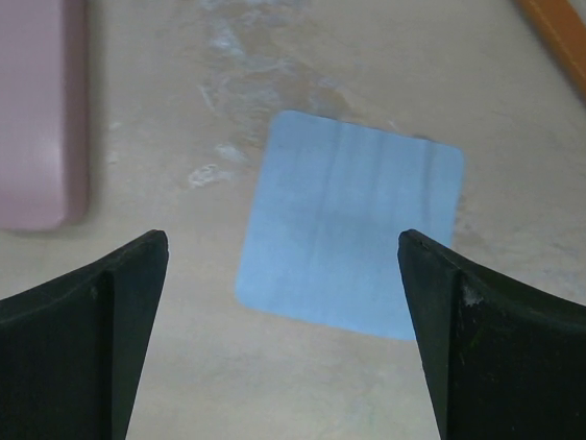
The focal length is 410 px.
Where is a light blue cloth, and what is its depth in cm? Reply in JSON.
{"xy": [342, 187], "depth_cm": 27.3}
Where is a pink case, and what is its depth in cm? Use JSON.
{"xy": [15, 2], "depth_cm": 23.5}
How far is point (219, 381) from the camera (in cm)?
28.2
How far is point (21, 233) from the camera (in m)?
0.275
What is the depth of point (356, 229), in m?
0.275
